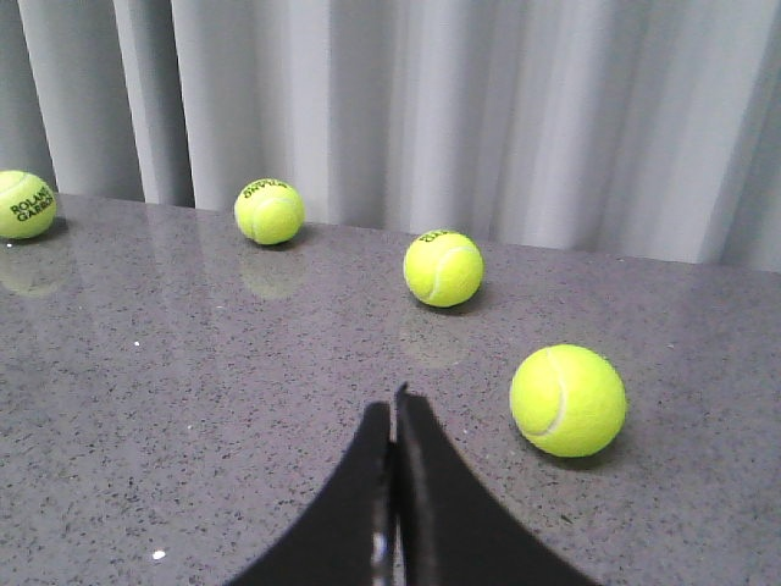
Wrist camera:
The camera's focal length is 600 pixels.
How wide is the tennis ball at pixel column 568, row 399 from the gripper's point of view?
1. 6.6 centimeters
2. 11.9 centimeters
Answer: 1
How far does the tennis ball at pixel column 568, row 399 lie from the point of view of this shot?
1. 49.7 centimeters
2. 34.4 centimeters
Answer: 2
